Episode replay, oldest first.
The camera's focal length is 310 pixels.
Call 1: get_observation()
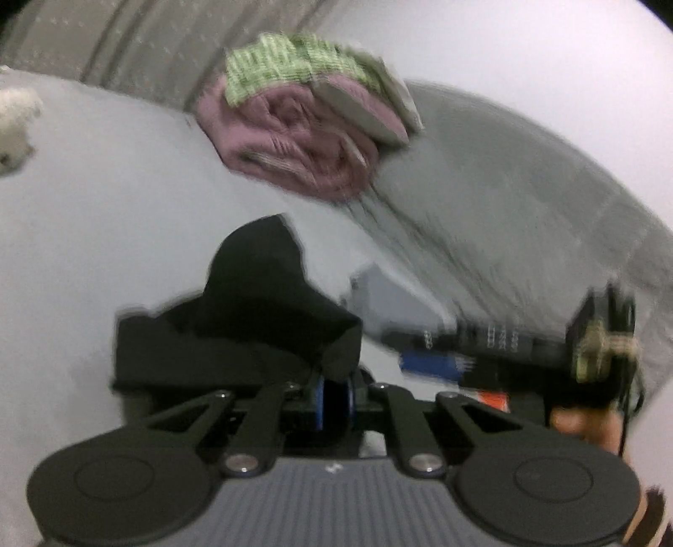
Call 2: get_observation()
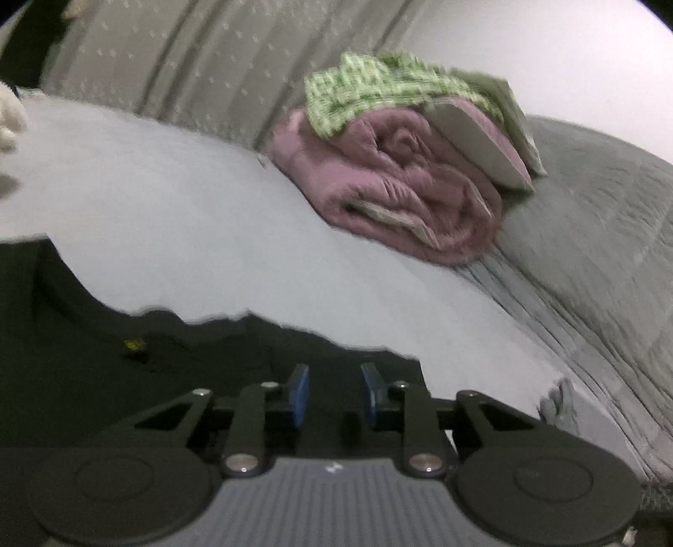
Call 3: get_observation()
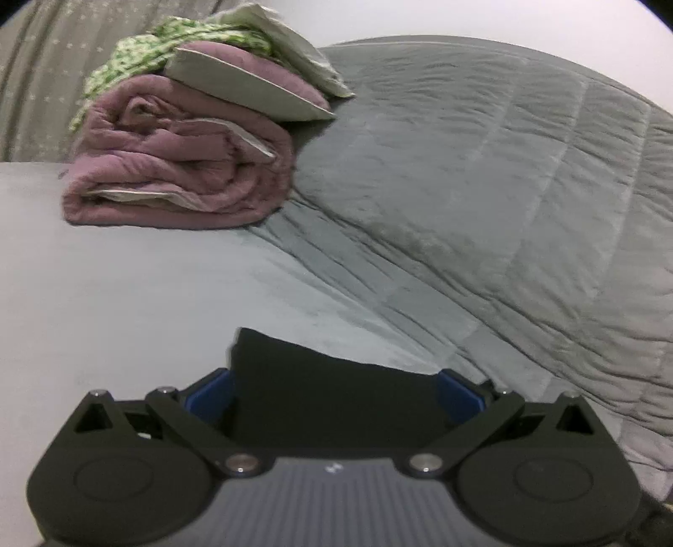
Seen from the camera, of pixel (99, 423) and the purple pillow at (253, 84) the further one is the purple pillow at (253, 84).
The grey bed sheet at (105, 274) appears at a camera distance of 12.8 inches.
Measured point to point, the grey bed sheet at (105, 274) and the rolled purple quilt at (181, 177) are 10.6 inches apart.
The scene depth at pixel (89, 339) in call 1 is 7.4 inches.
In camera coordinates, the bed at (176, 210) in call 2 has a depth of 12.5 inches.
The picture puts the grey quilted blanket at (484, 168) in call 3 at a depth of 17.6 inches.
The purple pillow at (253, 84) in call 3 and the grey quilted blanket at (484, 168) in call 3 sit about 17.7 inches from each other.
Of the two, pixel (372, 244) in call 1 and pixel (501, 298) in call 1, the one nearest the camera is pixel (501, 298) in call 1.
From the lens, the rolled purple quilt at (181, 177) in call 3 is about 20.2 inches away.
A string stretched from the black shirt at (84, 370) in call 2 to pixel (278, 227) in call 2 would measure 13.4 inches.
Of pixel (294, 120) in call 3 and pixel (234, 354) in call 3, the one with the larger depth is pixel (294, 120) in call 3.
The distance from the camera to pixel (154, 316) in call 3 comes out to 11.7 inches.
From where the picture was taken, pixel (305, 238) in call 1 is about 25.1 inches away.
